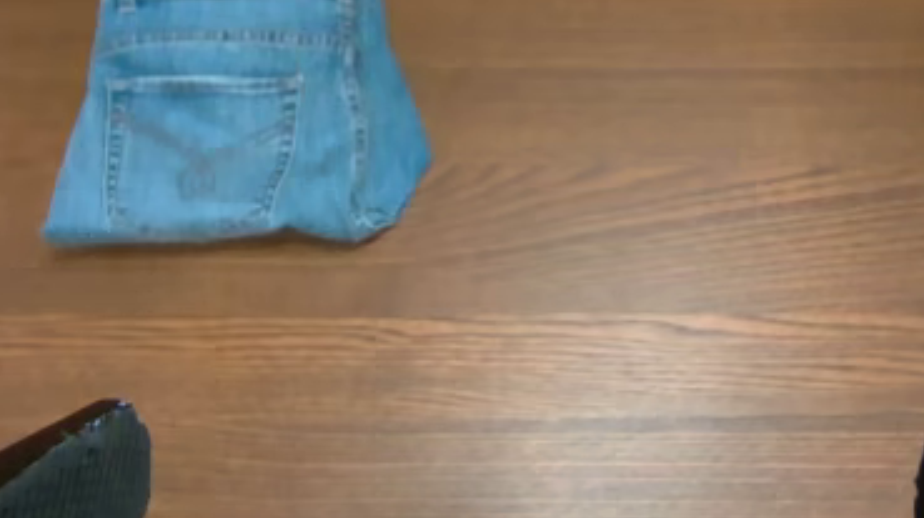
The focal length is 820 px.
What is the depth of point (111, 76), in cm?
59.8
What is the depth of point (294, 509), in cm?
52.1
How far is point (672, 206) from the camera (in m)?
0.63
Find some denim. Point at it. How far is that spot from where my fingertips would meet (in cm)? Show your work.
Where the fingertips would meet: at (530, 447), depth ≈ 9.5 cm
Denim: at (249, 131), depth ≈ 58.9 cm
Forward = object depth − fingertip depth = 58.9 − 9.5 = 49.4 cm
Right of the fingertips ≈ -20.9 cm
Down from the fingertips ≈ -5.5 cm
Straight-line distance = √(forward² + right² + down²) = √(49.4² + (-20.9)² + (-5.5)²) = 53.9 cm
